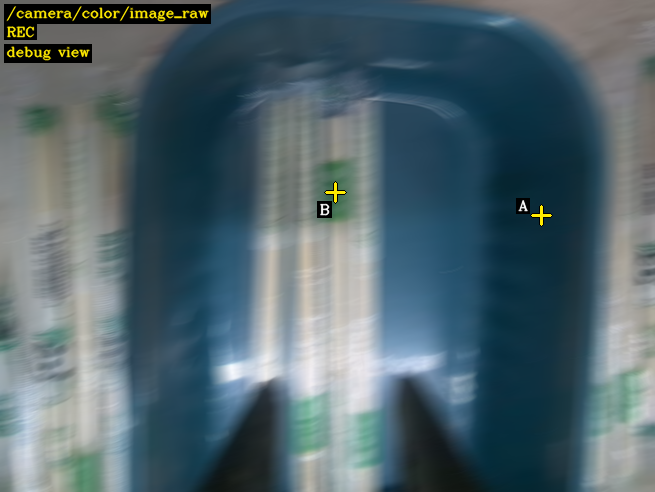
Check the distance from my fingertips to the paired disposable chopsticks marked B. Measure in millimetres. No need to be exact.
89

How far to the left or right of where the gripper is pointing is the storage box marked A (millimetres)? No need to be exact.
right 84

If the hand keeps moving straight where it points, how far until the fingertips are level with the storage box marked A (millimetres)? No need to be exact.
71

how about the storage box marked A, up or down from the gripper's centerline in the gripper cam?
up

